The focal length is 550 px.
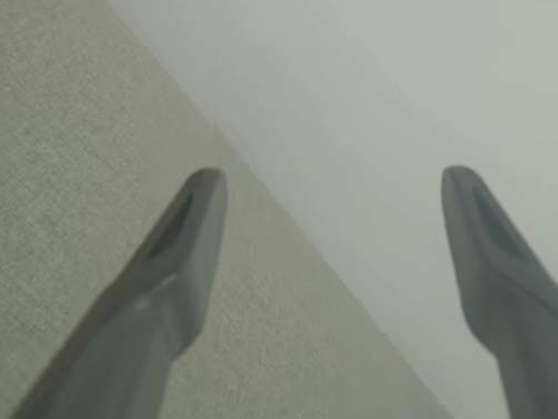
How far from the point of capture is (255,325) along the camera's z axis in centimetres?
35.7

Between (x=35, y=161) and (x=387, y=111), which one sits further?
(x=387, y=111)

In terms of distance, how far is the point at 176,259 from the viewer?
0.081m

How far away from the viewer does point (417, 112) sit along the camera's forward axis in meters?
0.613

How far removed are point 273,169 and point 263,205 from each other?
0.222m

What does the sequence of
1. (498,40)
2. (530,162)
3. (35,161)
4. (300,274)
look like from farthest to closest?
(530,162), (498,40), (300,274), (35,161)

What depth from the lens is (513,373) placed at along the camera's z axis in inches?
2.90

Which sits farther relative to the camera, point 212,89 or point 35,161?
point 212,89

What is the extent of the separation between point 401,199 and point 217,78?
0.268 meters

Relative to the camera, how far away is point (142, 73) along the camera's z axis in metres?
0.399

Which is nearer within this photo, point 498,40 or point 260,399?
point 260,399

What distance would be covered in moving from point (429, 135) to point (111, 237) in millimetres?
437

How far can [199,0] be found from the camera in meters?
0.572

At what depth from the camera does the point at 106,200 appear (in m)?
0.301

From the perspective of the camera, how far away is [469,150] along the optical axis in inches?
24.80

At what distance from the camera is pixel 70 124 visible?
1.001 ft

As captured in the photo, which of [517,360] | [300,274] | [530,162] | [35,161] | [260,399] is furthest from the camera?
[530,162]

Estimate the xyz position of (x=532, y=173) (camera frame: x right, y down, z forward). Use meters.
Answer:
(0.312, -0.042, 0.639)

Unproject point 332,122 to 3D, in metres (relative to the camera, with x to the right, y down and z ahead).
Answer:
(0.061, -0.102, 0.631)

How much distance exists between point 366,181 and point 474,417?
47.1cm

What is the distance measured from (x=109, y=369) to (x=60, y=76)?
28.6cm

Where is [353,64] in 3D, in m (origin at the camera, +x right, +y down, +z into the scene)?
(0.081, -0.161, 0.590)

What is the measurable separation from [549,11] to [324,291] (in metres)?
0.378
